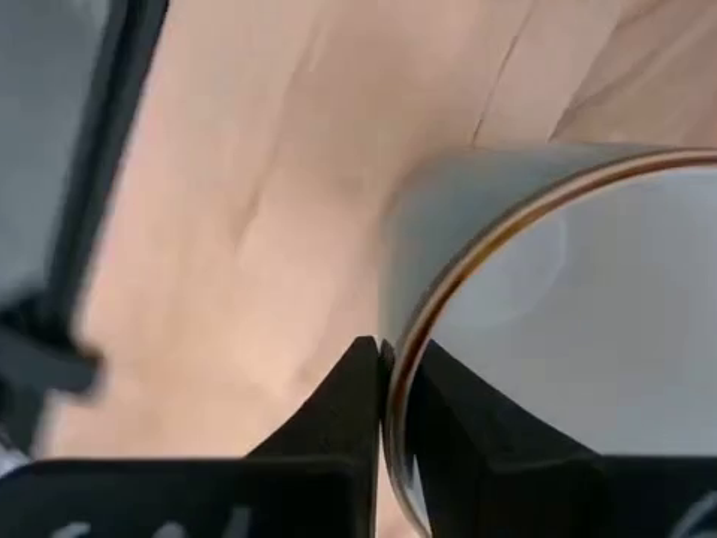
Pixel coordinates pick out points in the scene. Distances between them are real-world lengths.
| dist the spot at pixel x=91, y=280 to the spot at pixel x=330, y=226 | 0.111 m. |
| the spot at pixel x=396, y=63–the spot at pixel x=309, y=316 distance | 0.108 m. |
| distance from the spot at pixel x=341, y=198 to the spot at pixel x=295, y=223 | 0.022 m. |
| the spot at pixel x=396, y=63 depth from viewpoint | 0.177 m. |
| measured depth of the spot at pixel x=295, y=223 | 0.199 m. |
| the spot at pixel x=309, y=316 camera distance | 0.213 m. |
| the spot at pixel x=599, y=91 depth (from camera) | 0.177 m. |
